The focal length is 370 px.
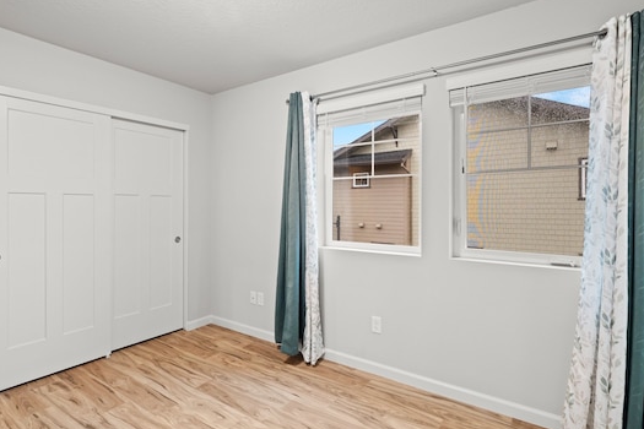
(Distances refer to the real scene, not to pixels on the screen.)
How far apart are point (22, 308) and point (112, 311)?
634 millimetres

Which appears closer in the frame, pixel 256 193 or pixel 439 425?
pixel 439 425

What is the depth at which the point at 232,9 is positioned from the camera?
2161 mm

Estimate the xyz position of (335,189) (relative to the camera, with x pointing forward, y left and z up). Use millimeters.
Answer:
(3018, -115, 208)

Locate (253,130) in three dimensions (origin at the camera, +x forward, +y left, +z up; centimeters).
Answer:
(343, 64, 79)

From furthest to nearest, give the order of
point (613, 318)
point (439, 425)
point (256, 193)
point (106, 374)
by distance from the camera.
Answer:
point (256, 193), point (106, 374), point (439, 425), point (613, 318)

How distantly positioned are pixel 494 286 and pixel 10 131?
328 cm

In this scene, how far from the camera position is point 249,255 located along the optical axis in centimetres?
348

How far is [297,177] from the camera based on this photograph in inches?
115

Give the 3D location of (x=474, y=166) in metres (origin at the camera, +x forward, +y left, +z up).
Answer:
(2.30, -0.97, 0.31)

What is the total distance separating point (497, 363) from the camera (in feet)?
7.14

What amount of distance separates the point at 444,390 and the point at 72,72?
11.4 ft

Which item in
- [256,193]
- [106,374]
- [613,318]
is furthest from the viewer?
[256,193]

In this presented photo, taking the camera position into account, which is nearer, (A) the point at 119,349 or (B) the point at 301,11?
(B) the point at 301,11

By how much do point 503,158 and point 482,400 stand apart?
1.48m

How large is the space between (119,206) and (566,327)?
332 centimetres

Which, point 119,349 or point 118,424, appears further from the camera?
point 119,349

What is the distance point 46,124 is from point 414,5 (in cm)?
261

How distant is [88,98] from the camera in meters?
2.88

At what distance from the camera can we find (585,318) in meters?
1.79

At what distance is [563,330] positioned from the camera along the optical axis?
1.97 m

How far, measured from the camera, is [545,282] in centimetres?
203

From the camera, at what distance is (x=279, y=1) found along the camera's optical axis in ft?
6.83
